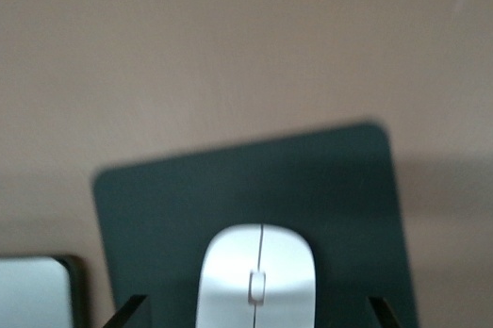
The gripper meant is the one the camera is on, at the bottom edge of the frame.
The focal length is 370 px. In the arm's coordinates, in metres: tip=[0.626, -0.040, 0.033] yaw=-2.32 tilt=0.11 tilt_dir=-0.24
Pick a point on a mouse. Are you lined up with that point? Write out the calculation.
Mouse: pixel (256, 303)
Spot straight below the gripper: (262, 305)
Offset right in the image ≈ -0.002 m
Offset up in the image ≈ 0.001 m
Image right, in the arm's axes = (cos(yaw), sin(yaw)) = (cos(-2.32), sin(-2.32)) = (-0.681, -0.732)
Image up, in the arm's axes = (-sin(yaw), cos(yaw)) = (0.732, -0.681)
Move = offset right × image right + offset up × image up = -0.002 × (-0.681, -0.732) + 0.001 × (0.732, -0.681) = (0.002, 0.001) m
New position = tip + move = (0.626, -0.040) + (0.002, 0.001) = (0.628, -0.039) m
Distance to move = √(0.002² + 0.001²) = 0.002 m
Lined up (within 0.02 m)? 0.002 < 0.02, so yes
